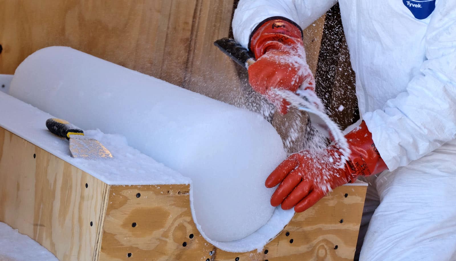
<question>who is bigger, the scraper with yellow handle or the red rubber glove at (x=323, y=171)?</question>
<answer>The red rubber glove is bigger in reality.</answer>
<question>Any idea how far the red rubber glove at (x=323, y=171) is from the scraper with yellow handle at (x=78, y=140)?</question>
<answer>1.9 feet</answer>
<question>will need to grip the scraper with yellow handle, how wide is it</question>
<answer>0.2 feet wide.</answer>
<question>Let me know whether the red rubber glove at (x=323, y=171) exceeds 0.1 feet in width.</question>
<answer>Yes.</answer>
